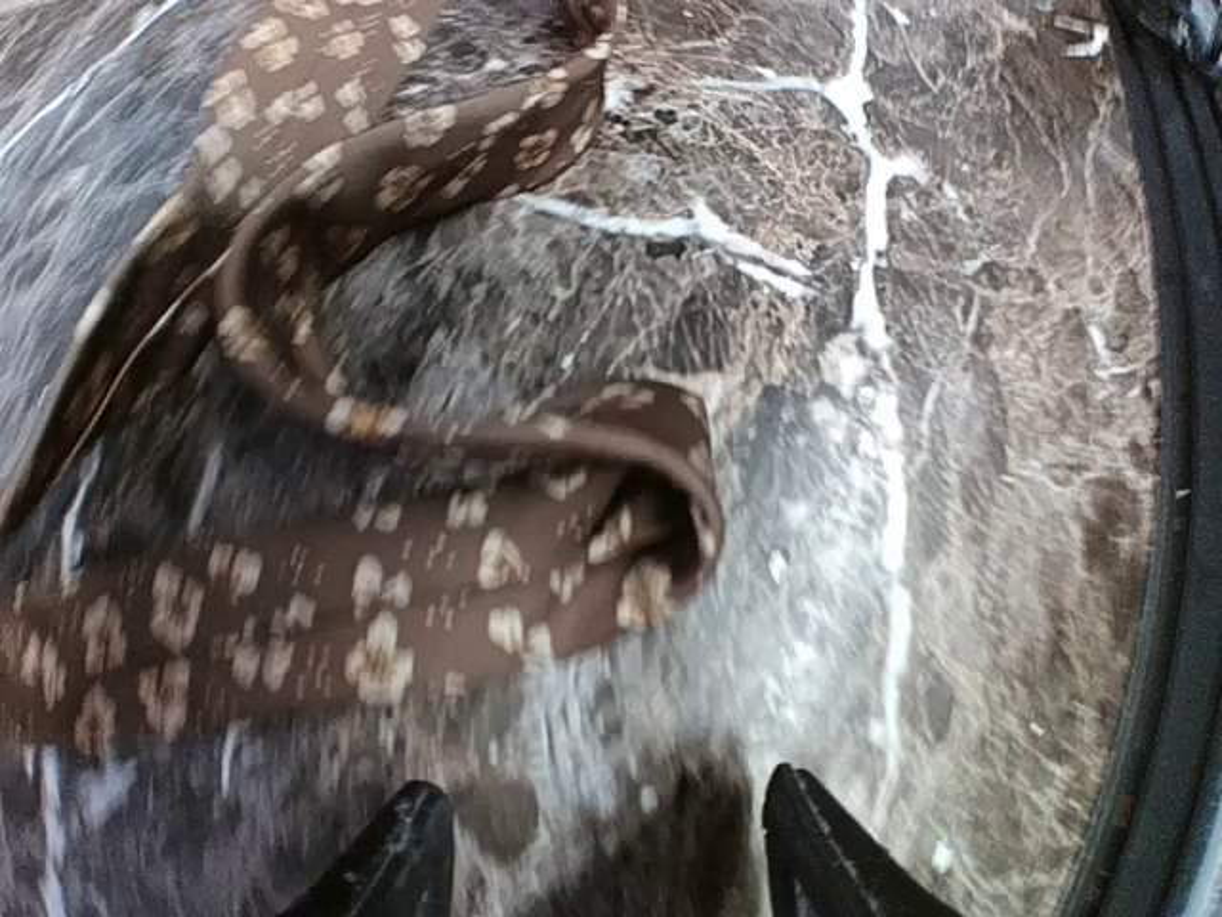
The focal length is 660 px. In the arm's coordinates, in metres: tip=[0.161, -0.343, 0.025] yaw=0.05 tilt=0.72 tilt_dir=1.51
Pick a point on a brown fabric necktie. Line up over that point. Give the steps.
Brown fabric necktie: at (461, 587)
Spot straight below the gripper: (604, 793)
Gap right in the picture ≈ -0.024 m
Gap up in the picture ≈ 0.036 m
Picture right, in the arm's axes = (cos(yaw), sin(yaw)) = (cos(0.05), sin(0.05)) = (0.999, 0.050)
Picture up, in the arm's axes = (-sin(yaw), cos(yaw)) = (-0.050, 0.999)
Move = gap right × picture right + gap up × picture up = -0.024 × (0.999, 0.050) + 0.036 × (-0.050, 0.999) = (-0.026, 0.035) m
Goal = tip + move = (0.161, -0.343) + (-0.026, 0.035) = (0.135, -0.308) m
Length of the move = √((-0.026)² + 0.035²) = 0.044 m
Lined up already (within 0.02 m)? 0.044 ≥ 0.02, so no
